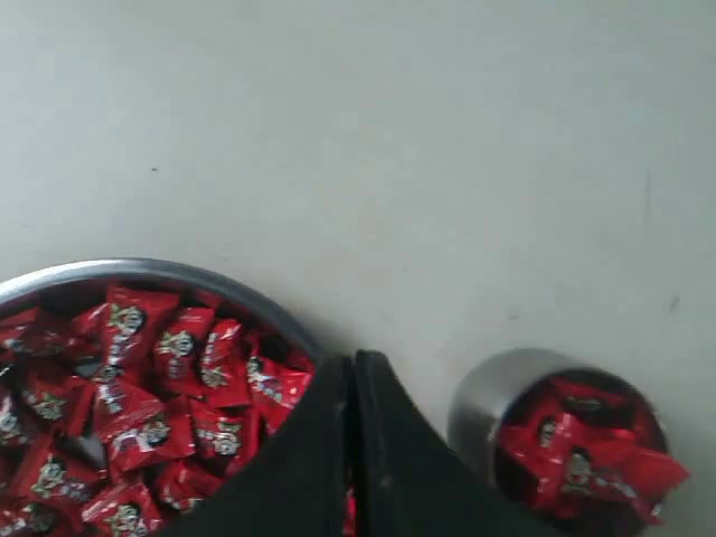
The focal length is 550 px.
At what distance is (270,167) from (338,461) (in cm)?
22.1

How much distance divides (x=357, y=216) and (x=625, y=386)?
0.464 ft

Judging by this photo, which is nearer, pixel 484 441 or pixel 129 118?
pixel 484 441

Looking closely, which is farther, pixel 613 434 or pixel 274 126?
pixel 274 126

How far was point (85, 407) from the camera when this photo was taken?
0.25 m

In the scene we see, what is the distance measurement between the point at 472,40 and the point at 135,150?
0.603ft

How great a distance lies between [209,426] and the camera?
0.25m

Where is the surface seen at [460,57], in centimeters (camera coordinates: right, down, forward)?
(5.5, -9.9, 29.3)

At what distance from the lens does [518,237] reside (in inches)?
11.12

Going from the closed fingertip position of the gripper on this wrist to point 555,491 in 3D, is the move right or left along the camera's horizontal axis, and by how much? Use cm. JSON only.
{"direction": "right", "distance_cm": 7.1}

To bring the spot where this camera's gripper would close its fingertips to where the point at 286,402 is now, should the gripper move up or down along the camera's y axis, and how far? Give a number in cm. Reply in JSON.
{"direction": "down", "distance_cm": 3.8}

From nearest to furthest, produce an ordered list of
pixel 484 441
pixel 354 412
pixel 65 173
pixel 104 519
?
pixel 354 412
pixel 484 441
pixel 104 519
pixel 65 173

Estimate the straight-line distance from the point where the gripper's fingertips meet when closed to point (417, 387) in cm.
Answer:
15.9

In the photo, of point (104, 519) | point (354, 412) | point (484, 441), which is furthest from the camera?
point (104, 519)

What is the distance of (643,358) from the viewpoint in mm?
278

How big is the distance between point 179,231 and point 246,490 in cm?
22.4

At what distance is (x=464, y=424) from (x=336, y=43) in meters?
0.20

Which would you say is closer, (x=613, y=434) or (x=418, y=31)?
(x=613, y=434)

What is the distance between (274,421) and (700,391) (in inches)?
8.27

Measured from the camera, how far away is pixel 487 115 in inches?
11.40

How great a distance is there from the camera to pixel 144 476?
250 mm

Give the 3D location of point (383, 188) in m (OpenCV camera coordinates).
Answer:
(0.014, -0.029, 0.283)

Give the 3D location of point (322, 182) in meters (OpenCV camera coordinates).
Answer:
(-0.017, -0.032, 0.282)

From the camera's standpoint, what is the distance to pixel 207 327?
25.4 centimetres

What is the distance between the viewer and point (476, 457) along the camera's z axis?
208 mm

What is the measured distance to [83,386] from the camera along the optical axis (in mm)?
250

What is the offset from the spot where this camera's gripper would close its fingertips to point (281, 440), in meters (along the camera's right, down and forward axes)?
(-0.010, -0.003, -0.039)
